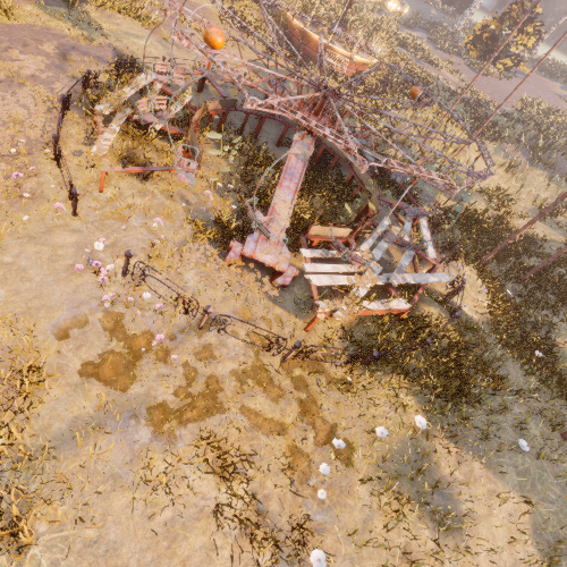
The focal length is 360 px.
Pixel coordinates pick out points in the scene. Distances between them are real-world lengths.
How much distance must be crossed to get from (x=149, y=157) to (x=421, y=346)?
367 inches

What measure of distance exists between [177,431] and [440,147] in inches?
881

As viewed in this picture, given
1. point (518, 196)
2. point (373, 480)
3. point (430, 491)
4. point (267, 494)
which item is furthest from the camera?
point (518, 196)

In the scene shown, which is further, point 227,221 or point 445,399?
point 227,221

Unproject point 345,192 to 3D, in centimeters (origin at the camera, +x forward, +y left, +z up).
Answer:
(1407, -231, 356)

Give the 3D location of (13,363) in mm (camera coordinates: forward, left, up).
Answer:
(5789, 4541, -1330)

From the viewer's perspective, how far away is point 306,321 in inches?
363

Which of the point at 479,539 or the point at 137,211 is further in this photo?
the point at 137,211

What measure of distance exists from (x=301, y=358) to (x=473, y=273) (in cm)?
967

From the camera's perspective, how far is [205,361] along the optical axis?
283 inches

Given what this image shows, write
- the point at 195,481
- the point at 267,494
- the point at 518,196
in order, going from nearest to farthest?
the point at 195,481 < the point at 267,494 < the point at 518,196

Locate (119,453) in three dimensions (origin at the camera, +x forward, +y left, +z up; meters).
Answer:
(5.65, 2.59, -2.64)

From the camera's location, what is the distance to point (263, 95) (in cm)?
1760

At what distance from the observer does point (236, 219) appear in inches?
409

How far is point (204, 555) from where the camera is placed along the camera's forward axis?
5.56m

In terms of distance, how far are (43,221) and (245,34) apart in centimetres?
2129

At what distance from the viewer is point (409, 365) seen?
9663 mm

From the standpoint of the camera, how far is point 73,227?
303 inches

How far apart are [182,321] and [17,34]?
490 inches

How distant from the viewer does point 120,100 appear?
33.4ft

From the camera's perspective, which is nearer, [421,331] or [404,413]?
[404,413]

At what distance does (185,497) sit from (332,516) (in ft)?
8.61

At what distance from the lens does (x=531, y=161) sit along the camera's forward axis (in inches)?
1076
